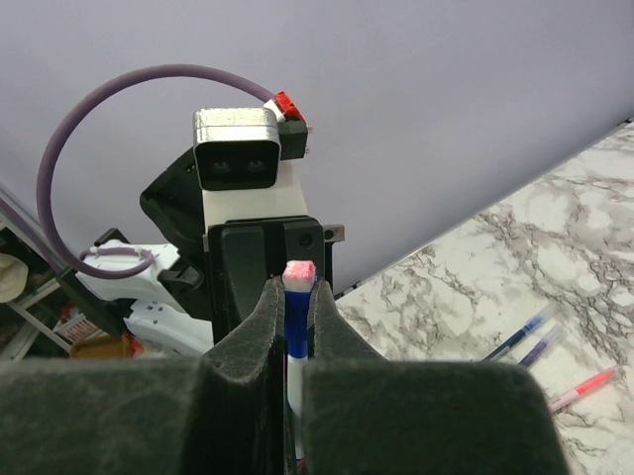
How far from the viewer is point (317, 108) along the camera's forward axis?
63.4 centimetres

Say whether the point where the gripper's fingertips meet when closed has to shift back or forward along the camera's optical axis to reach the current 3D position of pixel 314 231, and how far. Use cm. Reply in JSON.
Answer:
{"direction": "forward", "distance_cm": 5.4}

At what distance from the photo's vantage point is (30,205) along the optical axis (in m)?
0.598

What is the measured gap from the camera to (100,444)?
0.029 metres

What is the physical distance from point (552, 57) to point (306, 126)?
0.683 m

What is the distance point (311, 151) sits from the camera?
2.174ft

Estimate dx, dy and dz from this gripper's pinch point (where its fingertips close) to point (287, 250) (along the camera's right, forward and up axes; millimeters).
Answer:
(-11, 51, 14)

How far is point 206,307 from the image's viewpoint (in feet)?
1.086

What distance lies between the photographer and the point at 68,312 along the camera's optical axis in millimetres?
2296

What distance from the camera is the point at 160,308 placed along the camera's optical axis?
500 millimetres

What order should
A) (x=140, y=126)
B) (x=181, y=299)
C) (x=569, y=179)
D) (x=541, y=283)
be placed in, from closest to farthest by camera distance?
(x=181, y=299)
(x=541, y=283)
(x=140, y=126)
(x=569, y=179)

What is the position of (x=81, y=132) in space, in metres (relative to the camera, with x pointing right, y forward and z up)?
(-0.355, 0.572, 0.161)

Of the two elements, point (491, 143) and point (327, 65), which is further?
point (491, 143)

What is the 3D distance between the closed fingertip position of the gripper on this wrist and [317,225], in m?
0.062

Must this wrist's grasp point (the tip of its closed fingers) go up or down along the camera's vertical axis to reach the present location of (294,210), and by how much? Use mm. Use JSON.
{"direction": "up", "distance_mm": 36}

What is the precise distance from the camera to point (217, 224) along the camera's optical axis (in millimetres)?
215

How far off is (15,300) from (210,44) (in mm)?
2294

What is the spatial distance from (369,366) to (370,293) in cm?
68.4

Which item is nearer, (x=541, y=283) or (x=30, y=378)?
(x=30, y=378)

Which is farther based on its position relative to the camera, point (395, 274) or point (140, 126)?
point (395, 274)

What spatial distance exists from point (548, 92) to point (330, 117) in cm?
41.0

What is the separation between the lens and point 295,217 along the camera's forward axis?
21.5 centimetres

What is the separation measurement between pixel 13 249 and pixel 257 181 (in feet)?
7.968

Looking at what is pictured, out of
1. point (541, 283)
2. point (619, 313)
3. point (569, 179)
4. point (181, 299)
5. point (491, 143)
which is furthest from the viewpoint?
point (491, 143)

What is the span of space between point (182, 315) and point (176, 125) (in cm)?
29.6

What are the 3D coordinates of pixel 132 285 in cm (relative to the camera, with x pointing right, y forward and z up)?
(-20.5, 42.2, -4.9)

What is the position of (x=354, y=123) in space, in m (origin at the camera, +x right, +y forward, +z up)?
(0.058, 0.656, 0.198)
